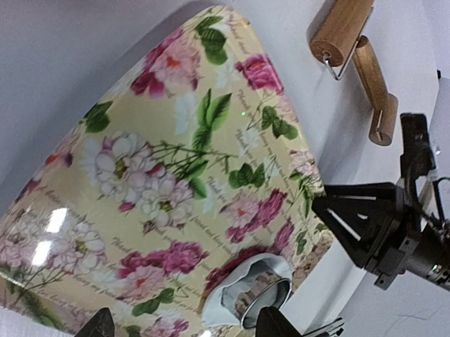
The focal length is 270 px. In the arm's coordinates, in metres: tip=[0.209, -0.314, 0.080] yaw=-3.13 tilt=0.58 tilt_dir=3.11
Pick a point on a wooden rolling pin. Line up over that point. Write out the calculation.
Wooden rolling pin: at (385, 102)
Going straight down, the gripper lands at: (116, 221)
Offset right in the picture ≈ 0.283 m
Offset up in the picture ≈ 0.063 m
Picture right, in the arm's axes = (cos(yaw), sin(yaw)) = (cos(-3.13), sin(-3.13)) = (-1.000, -0.012)
Picture up, in the arm's axes = (-sin(yaw), cos(yaw)) = (0.012, -1.000)
Move = offset right · picture right + offset up · picture up = 0.283 · (-1.000, -0.012) + 0.063 · (0.012, -1.000) = (-0.282, -0.066) m
Target = tip + move = (0.209, -0.314) + (-0.282, -0.066) = (-0.073, -0.380) m
Distance to move = √((-0.282)² + (-0.066)²) = 0.290 m
Already lined up (within 0.02 m)? 0.290 ≥ 0.02, so no
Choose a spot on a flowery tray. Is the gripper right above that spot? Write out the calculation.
Flowery tray: at (185, 177)
Going straight down, the gripper lands at: (116, 221)
Offset right in the picture ≈ 0.047 m
Offset up in the picture ≈ 0.018 m
Picture right, in the arm's axes = (cos(yaw), sin(yaw)) = (cos(-3.13), sin(-3.13)) = (-1.000, -0.012)
Picture up, in the arm's axes = (-sin(yaw), cos(yaw)) = (0.012, -1.000)
Move = offset right · picture right + offset up · picture up = 0.047 · (-1.000, -0.012) + 0.018 · (0.012, -1.000) = (-0.047, -0.019) m
Target = tip + move = (0.209, -0.314) + (-0.047, -0.019) = (0.162, -0.333) m
Distance to move = √((-0.047)² + (-0.019)²) = 0.051 m
Lined up (within 0.02 m)? 0.051 ≥ 0.02, so no
